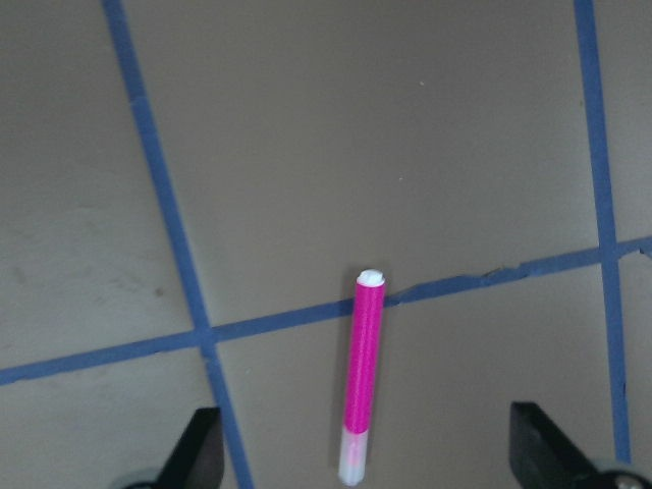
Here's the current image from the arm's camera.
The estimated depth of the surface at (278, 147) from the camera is 250 mm.
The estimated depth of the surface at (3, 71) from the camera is 240 mm.
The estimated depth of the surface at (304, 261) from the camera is 264 mm.
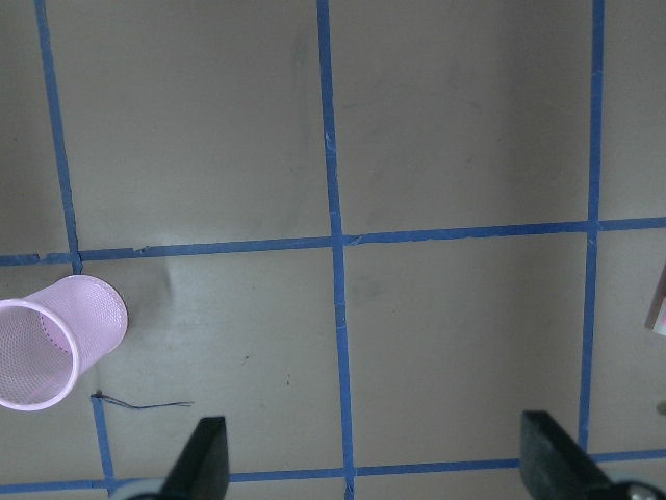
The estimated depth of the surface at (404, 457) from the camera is 492 mm.
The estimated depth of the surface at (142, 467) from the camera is 495 mm.
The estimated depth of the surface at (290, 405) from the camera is 481 mm.
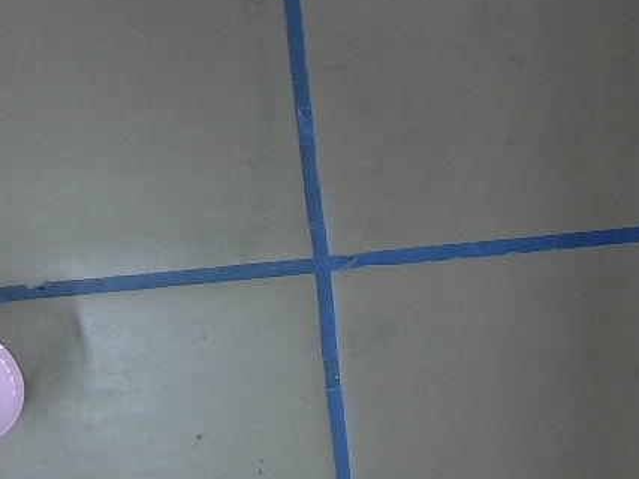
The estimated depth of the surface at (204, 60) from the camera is 431 mm.
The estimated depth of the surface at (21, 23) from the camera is 437 mm.
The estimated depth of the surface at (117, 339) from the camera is 464 mm.
